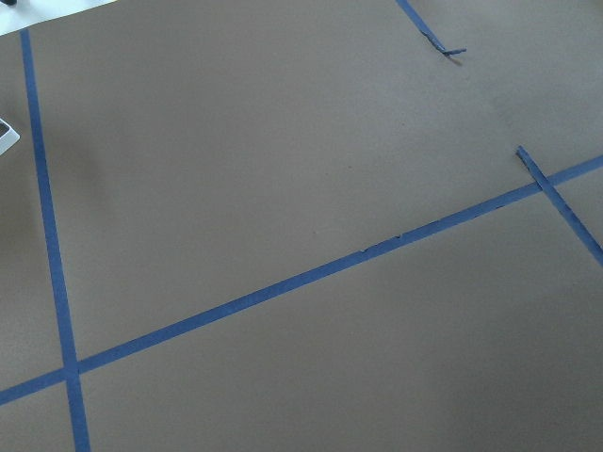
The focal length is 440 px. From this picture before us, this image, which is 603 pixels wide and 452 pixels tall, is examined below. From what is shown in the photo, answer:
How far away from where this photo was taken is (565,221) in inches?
13.82

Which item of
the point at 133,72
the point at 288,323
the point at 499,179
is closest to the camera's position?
the point at 288,323

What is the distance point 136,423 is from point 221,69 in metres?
0.330

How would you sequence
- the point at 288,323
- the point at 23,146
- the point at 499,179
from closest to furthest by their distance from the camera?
the point at 288,323
the point at 499,179
the point at 23,146

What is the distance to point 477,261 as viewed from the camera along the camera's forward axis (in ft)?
1.115

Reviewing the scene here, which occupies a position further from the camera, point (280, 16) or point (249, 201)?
point (280, 16)

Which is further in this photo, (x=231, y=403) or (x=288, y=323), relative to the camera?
(x=288, y=323)

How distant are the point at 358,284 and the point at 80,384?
0.215 meters

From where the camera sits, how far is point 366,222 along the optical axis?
360 millimetres

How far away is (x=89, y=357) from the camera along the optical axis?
322mm

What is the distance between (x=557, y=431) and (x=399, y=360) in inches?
4.29

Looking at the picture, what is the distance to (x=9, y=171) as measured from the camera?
400mm

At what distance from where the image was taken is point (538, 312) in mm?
320

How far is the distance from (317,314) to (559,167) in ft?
0.798

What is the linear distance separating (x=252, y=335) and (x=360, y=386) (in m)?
0.085

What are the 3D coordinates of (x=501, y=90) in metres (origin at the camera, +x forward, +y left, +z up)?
(0.414, -0.189, 0.130)

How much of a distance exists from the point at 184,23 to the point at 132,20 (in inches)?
2.36

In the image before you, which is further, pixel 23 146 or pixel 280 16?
pixel 280 16

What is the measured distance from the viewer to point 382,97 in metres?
0.418

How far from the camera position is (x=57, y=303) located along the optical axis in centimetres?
34.2

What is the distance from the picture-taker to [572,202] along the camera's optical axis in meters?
0.358

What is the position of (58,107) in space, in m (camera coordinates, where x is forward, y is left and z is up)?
(0.432, 0.240, 0.119)

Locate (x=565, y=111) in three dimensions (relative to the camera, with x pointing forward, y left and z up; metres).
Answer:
(0.399, -0.241, 0.107)
